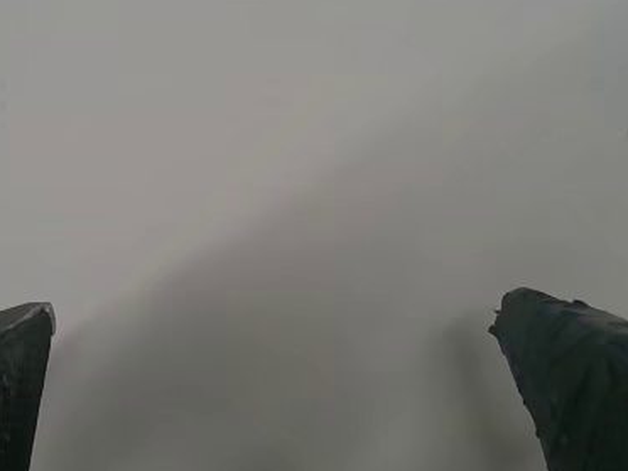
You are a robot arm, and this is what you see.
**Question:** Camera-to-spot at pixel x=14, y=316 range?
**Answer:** around 8.6 cm

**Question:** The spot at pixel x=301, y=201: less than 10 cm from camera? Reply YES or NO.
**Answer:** NO

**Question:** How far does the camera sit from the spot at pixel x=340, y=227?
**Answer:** around 13.6 cm

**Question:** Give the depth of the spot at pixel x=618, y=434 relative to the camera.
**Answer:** around 7.6 cm

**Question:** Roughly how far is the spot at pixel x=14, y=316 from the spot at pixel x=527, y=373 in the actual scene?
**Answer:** around 7.1 cm

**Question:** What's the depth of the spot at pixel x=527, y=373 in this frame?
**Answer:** around 9.6 cm

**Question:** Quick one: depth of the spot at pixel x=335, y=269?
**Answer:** around 13.2 cm

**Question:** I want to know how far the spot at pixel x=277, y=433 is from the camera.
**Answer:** around 11.6 cm

